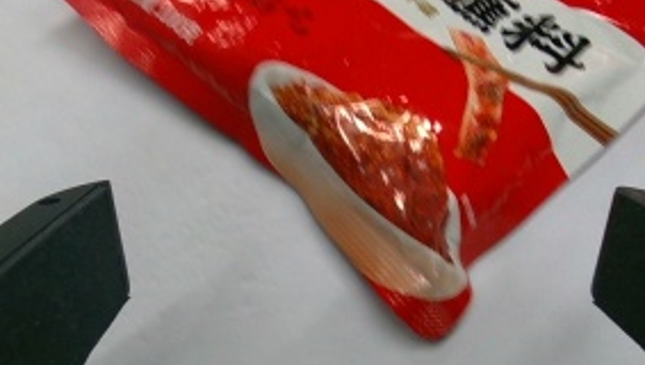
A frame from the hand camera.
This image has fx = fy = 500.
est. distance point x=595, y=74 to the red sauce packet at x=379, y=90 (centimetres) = 7.5
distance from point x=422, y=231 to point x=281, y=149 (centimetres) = 4.6
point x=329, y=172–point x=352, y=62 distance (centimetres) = 3.5
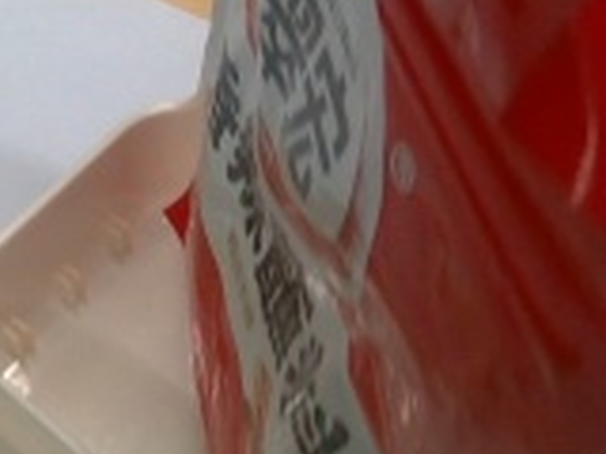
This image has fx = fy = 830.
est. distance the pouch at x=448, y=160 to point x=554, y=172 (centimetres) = 1.6
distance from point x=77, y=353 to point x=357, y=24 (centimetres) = 18.7
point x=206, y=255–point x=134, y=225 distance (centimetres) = 7.4
